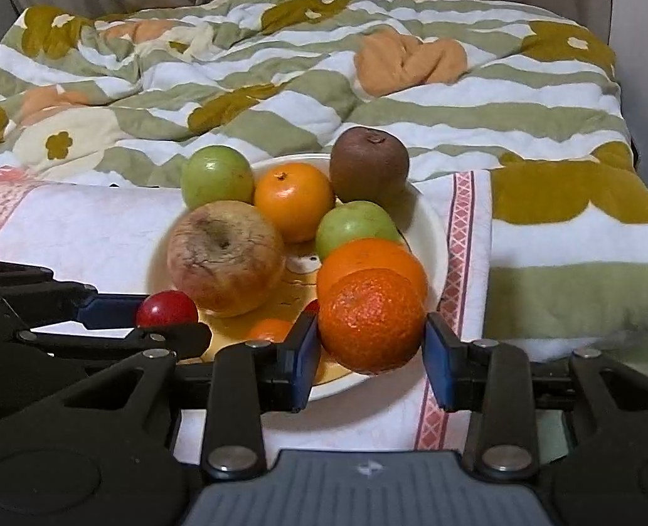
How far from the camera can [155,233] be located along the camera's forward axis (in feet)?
1.235

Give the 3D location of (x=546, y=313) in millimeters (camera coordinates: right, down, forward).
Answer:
(215, 54, 421)

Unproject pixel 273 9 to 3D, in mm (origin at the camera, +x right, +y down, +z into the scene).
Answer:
(-142, -649, 1081)

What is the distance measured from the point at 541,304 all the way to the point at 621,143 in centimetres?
32.2

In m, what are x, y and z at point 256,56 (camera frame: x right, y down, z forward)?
(-0.155, -0.446, 0.945)

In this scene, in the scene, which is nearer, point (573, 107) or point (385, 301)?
point (385, 301)

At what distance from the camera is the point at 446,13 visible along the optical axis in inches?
39.29

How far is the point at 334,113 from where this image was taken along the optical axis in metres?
0.757

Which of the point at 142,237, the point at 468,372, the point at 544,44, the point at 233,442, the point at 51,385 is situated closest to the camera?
the point at 233,442

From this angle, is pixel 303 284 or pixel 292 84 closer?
pixel 303 284

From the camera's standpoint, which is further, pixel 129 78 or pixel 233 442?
pixel 129 78

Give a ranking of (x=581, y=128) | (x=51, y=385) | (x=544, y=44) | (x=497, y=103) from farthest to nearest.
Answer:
(x=544, y=44)
(x=497, y=103)
(x=581, y=128)
(x=51, y=385)

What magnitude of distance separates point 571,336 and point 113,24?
1380 mm

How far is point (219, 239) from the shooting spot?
10.58 inches

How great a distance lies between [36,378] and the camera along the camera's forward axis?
0.427 feet

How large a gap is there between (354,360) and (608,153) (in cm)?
57.2

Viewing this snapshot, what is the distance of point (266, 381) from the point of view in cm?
10.1

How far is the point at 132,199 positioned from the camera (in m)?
0.416

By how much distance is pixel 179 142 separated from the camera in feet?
2.682

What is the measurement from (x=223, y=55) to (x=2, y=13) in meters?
1.155

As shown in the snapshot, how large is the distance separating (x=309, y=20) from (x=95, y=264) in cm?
96.4

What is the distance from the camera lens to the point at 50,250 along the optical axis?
1.268 feet

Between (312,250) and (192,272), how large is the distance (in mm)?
96
